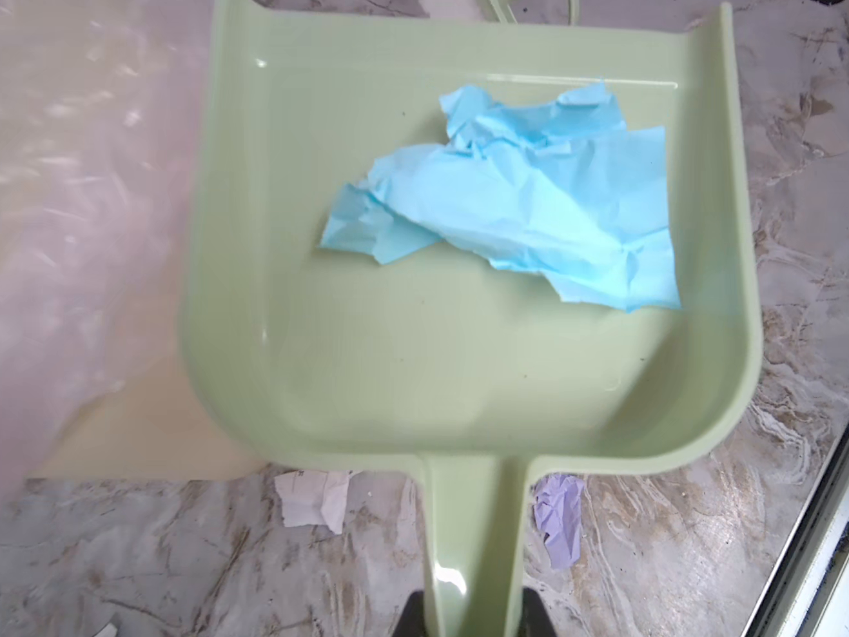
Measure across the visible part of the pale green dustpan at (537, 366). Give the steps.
Physical size: about 11.6 cm
Endpoints: (183, 345), (755, 380)
Size in pixels = sqrt((755 - 183)^2 + (380 - 345)^2) = 573 px
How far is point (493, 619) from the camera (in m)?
0.079
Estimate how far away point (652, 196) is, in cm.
11.3
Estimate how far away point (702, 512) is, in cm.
31.4
